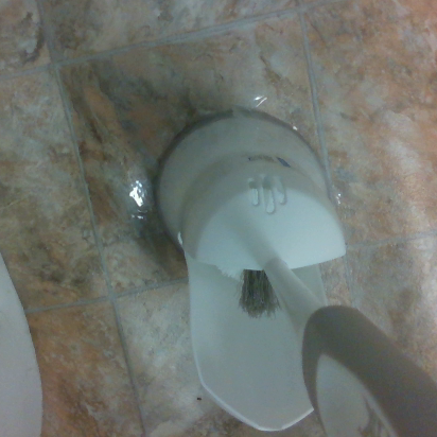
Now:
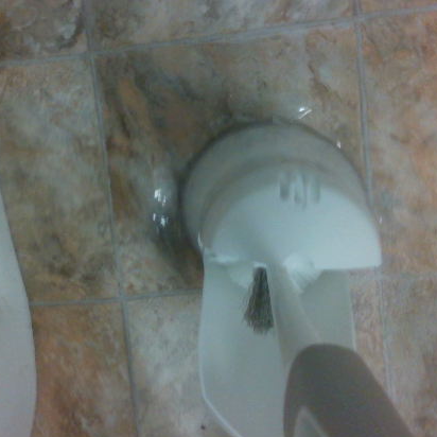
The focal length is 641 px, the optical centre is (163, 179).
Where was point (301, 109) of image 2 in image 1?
[257, 98]
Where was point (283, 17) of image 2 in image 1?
[232, 13]
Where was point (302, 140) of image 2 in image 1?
[262, 129]
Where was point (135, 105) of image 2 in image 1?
[102, 110]
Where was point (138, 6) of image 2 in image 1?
[94, 17]
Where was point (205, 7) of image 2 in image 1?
[158, 11]
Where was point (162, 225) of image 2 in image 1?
[141, 223]
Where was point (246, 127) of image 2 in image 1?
[209, 120]
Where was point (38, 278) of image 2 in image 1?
[30, 287]
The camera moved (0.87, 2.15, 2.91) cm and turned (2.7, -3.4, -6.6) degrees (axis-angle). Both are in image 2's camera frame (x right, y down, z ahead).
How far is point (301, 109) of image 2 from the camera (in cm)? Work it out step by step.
In image 1: (257, 98)
Lens distortion: small
Without the rotation = (257, 98) rotated by (-2.7, 3.4, 6.6) degrees = (303, 141)
Parallax in y = 141 - 109 = 32 px
Pixels from centre = 141 - 179 = -38 px
Depth = (focal length × move down - pixels from centre × move ahead) / parallax = (641 × 2.15 - (-38) × 2.91) / 32 = (1378.15 - (-110.58)) / 32 = 1488.73 / 32 = 46.5 cm
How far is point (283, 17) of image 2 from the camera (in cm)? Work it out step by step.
In image 1: (232, 13)
Lens distortion: small
Without the rotation = (232, 13) rotated by (-2.7, 3.4, 6.6) degrees = (287, 55)
Parallax in y = 55 - 17 = 38 px
Pixels from centre = 55 - 179 = -124 px
Depth = (focal length × move down - pixels from centre × move ahead) / parallax = (641 × 2.15 - (-124) × 2.91) / 38 = (1378.15 - (-360.84)) / 38 = 1738.99 / 38 = 45.8 cm
